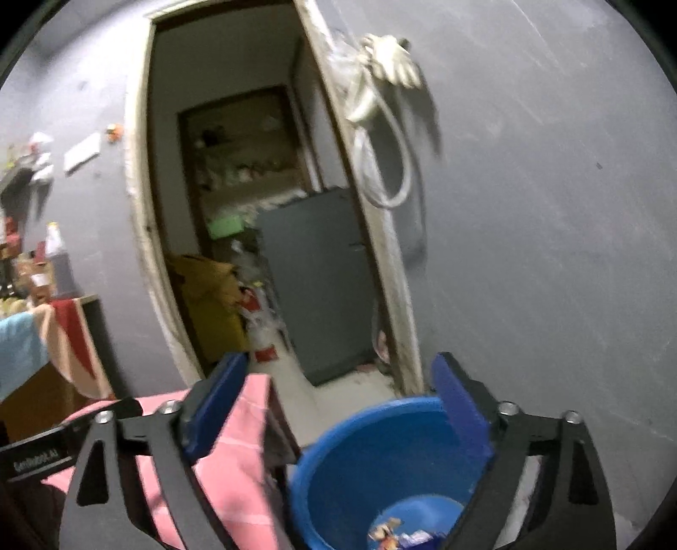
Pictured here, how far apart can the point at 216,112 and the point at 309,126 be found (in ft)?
2.833

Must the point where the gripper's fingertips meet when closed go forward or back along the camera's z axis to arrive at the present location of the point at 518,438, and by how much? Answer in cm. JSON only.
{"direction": "back", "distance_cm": 7.7}

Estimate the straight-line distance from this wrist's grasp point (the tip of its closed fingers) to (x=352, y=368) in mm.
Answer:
1178

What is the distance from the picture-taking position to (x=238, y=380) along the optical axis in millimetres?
98

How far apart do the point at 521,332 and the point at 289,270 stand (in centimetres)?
88.3

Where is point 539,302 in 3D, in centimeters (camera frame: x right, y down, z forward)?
(42.2, 4.1, 41.8)

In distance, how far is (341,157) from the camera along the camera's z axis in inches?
33.52

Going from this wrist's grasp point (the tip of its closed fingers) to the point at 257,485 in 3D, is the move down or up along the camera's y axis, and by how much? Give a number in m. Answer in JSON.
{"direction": "down", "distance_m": 0.151}

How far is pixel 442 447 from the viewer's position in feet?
1.074

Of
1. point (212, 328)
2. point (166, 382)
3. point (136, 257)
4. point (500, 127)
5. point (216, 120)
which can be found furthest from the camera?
point (216, 120)

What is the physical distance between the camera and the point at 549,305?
394 millimetres

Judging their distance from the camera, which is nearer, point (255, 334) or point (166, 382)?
point (166, 382)

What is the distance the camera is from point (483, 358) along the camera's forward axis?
25.33 inches

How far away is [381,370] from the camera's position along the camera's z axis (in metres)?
1.179

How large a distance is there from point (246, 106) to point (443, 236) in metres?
2.020

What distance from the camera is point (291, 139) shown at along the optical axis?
184.1cm

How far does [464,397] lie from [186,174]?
2.157 metres

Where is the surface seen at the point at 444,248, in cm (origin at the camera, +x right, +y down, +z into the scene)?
(31.4, -9.6, 70.1)

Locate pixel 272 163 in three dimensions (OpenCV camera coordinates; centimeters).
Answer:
(-49.8, -94.2, 186.6)

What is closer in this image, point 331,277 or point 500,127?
point 500,127

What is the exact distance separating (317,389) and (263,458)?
102.0 centimetres

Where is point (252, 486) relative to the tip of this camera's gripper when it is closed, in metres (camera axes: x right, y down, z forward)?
(-0.077, 0.150, 0.046)

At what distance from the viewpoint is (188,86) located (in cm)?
133.1

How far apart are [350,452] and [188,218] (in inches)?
75.37

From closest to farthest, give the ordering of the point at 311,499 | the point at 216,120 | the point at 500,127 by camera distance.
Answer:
1. the point at 311,499
2. the point at 500,127
3. the point at 216,120

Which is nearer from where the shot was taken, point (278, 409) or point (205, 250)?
point (278, 409)

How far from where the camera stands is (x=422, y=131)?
1.977ft
